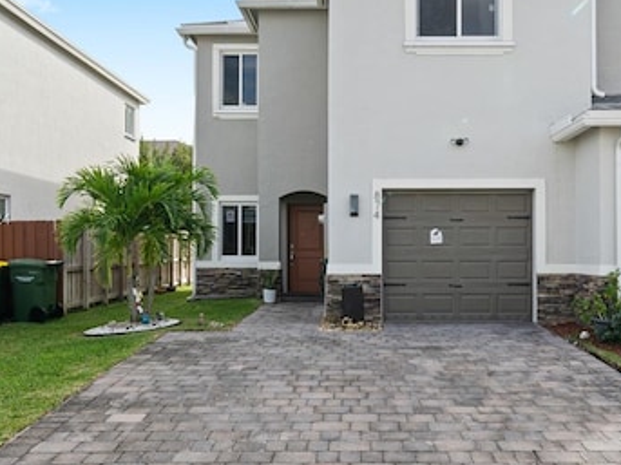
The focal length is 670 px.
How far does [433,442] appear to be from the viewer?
5.28 m

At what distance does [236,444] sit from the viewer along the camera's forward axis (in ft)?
17.5

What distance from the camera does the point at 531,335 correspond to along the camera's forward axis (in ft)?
31.9

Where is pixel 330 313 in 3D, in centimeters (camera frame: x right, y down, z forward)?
(35, 135, 1120)

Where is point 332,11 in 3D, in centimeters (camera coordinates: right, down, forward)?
(38, -372, 1125)

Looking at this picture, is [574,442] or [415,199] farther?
[415,199]

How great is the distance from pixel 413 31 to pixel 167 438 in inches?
317

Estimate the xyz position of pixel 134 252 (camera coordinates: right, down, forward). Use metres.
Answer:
(-4.00, 0.45, 15.80)

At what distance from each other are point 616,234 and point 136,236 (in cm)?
760

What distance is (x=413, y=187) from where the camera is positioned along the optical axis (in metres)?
11.1

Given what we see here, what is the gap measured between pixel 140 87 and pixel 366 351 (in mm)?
17049

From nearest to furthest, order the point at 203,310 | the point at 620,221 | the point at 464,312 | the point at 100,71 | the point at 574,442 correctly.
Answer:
the point at 574,442 < the point at 620,221 < the point at 464,312 < the point at 203,310 < the point at 100,71

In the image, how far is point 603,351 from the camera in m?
8.33

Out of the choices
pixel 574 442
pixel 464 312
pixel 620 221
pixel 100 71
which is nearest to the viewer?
pixel 574 442

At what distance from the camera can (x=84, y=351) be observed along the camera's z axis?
29.8 feet

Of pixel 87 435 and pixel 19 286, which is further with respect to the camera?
pixel 19 286

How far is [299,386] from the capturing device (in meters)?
7.09

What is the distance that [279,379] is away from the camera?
742 cm

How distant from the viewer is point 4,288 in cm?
1290

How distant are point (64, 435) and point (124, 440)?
21.9 inches

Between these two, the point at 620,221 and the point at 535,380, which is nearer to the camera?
the point at 535,380

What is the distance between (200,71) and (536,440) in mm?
13090

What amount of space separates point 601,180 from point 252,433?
265 inches
